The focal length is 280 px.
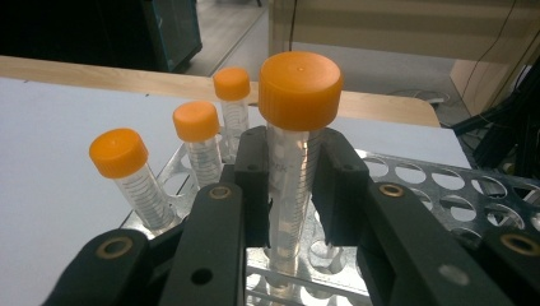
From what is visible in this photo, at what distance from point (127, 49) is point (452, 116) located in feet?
5.786

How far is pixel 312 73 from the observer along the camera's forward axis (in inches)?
2.49

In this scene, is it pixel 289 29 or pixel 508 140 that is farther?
pixel 289 29

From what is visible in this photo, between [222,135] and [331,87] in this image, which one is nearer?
[331,87]

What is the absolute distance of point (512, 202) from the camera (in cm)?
16.4

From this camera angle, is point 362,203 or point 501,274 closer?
point 501,274

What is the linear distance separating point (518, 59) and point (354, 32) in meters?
0.727

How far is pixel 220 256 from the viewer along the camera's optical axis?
2.09 inches

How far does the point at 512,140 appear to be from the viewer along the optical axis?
1.117 meters

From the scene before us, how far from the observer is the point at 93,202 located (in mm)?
250

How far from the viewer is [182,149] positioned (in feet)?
0.640

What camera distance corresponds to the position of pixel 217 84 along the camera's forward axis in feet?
0.524

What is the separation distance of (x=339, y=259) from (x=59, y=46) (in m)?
1.564

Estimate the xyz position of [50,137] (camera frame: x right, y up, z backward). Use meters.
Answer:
(-0.255, 0.018, -0.319)

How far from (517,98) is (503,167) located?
1.110ft

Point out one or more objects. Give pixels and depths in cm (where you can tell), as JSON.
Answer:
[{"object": "tube", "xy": [293, 158]}, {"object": "metal rack", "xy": [446, 185], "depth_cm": 18.2}]

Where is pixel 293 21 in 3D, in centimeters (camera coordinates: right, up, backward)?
(11.4, 62.9, -131.8)

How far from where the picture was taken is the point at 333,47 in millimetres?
2250
